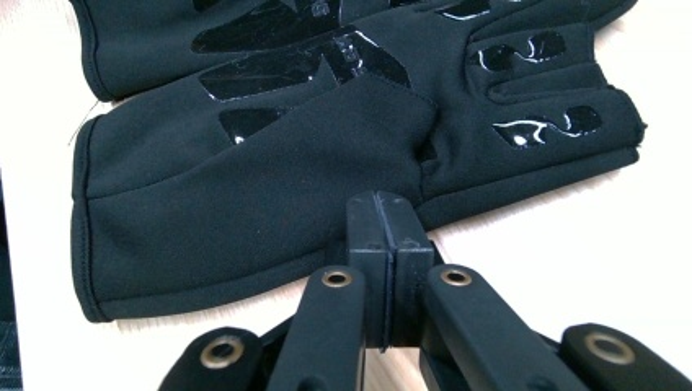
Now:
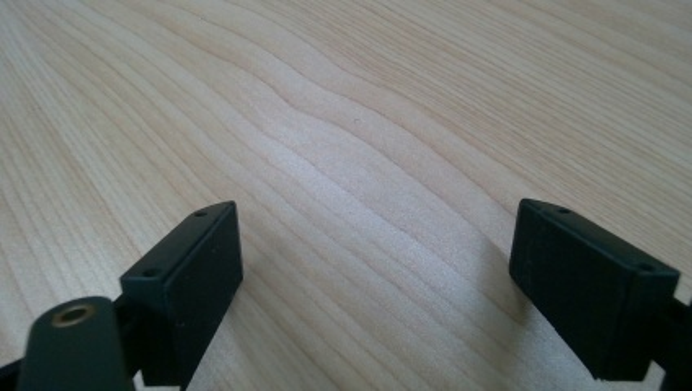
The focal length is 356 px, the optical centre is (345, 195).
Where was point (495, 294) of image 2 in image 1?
out of view
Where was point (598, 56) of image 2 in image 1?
out of view
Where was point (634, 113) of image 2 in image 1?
out of view
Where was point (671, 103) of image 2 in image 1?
out of view
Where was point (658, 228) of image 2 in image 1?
out of view
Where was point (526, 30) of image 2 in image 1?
out of view
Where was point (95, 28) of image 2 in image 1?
out of view
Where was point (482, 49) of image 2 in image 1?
out of view
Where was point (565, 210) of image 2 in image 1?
on the gripper
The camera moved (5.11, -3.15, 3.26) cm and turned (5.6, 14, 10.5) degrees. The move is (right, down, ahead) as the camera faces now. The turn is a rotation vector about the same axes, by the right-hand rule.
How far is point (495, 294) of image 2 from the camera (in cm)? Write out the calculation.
Same point in image 1: out of view, so can't triangulate
Estimated depth ≈ 9.9 cm
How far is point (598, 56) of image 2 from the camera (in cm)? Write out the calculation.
Same point in image 1: out of view, so can't triangulate
Estimated depth ≈ 14.8 cm
